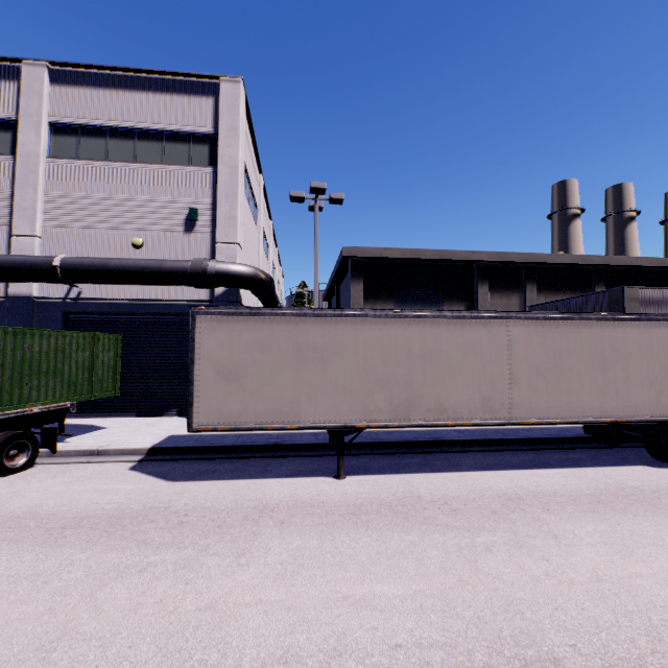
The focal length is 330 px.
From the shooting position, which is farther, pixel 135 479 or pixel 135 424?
pixel 135 424

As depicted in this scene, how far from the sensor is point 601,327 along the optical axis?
341 inches

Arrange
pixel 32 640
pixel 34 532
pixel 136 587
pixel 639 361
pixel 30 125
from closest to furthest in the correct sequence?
pixel 32 640
pixel 136 587
pixel 34 532
pixel 639 361
pixel 30 125

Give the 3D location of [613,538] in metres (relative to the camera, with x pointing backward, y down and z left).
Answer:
(-5.42, 3.31, -4.53)

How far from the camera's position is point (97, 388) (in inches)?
433

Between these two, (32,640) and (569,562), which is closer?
(32,640)

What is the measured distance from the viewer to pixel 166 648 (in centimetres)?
337

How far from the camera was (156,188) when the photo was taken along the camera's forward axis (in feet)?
47.3

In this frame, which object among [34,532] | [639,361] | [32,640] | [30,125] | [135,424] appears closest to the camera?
[32,640]

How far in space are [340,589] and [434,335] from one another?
18.4ft

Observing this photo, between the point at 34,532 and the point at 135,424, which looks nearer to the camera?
the point at 34,532

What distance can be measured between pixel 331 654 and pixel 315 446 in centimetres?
677

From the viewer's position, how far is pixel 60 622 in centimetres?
369

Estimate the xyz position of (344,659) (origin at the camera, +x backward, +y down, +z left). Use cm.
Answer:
(-326, 317, -11)

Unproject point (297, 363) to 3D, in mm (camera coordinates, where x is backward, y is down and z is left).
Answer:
(-7812, 696, 842)

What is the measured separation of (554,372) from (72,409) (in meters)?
13.6

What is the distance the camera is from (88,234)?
14016 mm

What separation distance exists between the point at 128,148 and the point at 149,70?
11.4 ft

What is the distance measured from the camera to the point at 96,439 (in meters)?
10.4

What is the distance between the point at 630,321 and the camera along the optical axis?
28.8 feet

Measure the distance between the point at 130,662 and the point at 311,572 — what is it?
83.5 inches

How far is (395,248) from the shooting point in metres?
25.1

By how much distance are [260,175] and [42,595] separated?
23.4m
